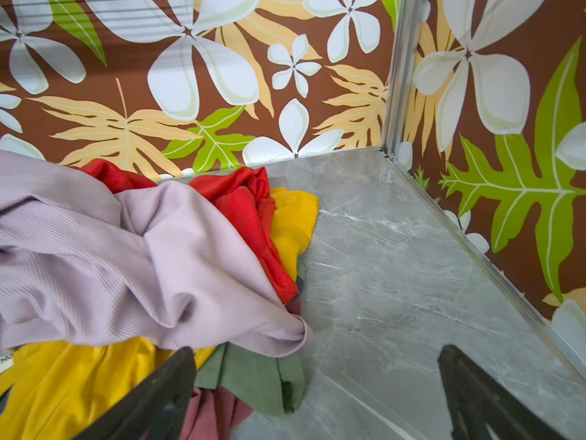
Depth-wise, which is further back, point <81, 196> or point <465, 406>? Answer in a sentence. Point <81, 196>, it's more distant.
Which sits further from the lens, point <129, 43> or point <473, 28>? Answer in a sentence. Point <129, 43> is more distant.
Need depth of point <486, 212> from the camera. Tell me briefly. Estimated at 34.1 centimeters.
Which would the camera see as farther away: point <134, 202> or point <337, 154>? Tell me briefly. Point <337, 154>.
